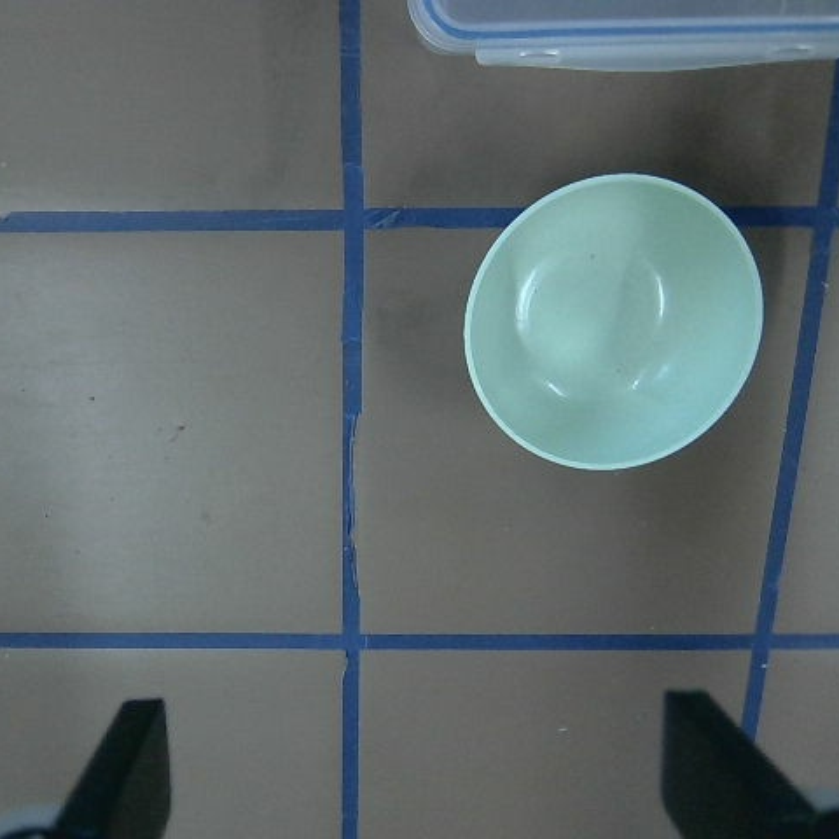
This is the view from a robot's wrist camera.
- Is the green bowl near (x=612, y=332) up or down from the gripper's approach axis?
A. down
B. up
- B.
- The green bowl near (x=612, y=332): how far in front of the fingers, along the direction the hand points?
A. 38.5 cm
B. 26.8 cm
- B.
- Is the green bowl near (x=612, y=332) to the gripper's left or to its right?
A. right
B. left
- A.
